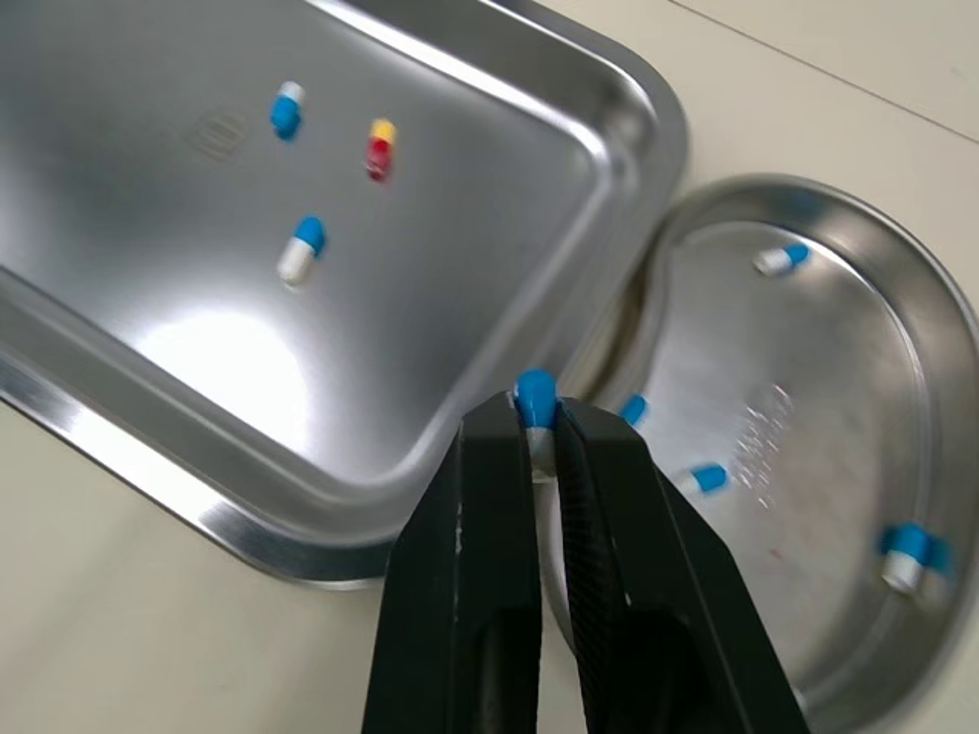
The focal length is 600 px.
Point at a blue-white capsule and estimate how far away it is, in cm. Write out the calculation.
Pixel: (776, 260)
Edge pixels: (754, 266), (808, 254)
Span in the image = √((808 − 754)² + (266 − 254)²) = 55 px
True span ≈ 2.0 cm
Depth = focal length × true span ÷ span in the image = 600 × 2.0 ÷ 55 = 21.8 cm
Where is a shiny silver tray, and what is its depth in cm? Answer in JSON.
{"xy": [283, 416], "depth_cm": 17.7}
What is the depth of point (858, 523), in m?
0.18
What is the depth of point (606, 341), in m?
0.18
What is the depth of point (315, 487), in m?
0.17
